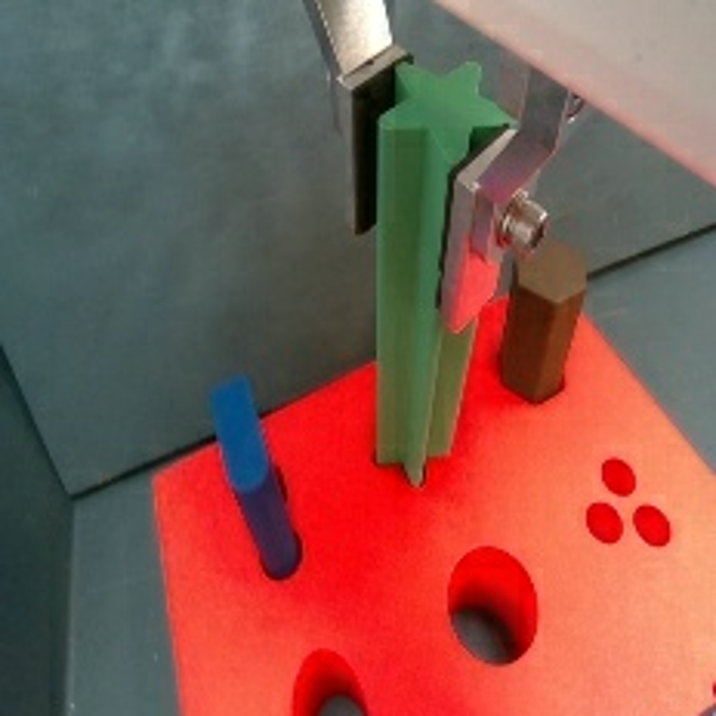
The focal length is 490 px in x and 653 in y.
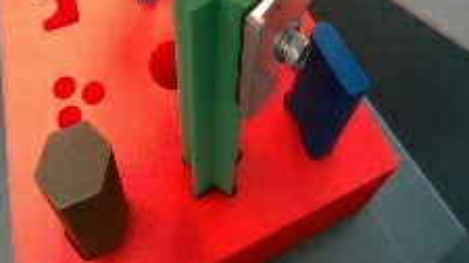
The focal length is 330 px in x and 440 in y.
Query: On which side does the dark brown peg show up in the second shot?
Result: Left.
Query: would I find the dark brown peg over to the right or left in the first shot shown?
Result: Right.
